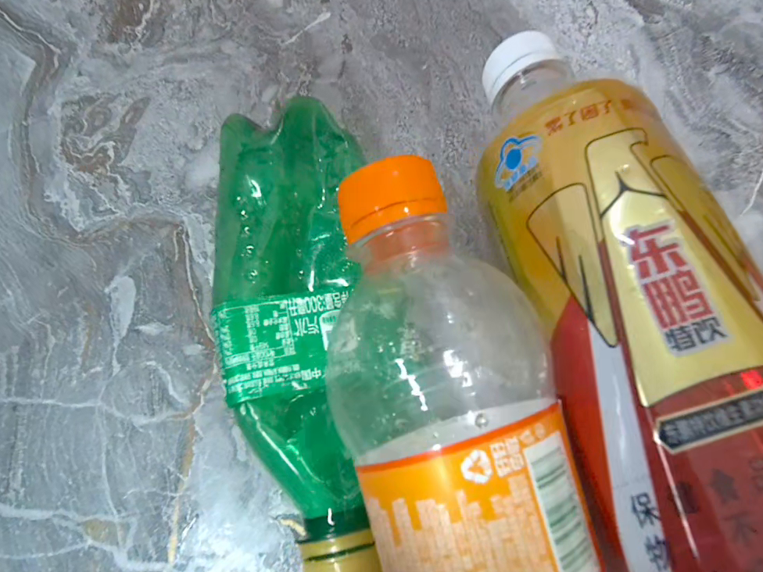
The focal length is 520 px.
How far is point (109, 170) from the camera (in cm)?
25.7
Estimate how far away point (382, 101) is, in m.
0.248
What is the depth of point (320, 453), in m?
0.164
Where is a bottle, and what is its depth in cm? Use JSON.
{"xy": [445, 336], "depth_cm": 12.2}
